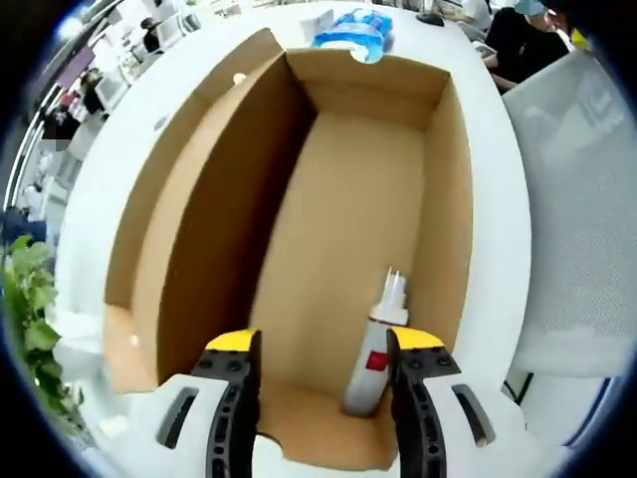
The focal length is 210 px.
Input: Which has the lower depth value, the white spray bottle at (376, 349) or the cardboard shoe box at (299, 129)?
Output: the white spray bottle
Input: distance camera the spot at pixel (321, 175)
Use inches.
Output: approx. 7.7 inches
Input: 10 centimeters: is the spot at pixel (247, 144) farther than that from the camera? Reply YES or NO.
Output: YES
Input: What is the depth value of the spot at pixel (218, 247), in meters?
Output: approx. 0.139 meters
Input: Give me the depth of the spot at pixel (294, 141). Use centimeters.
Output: approx. 20.4 centimeters
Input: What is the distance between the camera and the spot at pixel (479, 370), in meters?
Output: approx. 0.141 meters
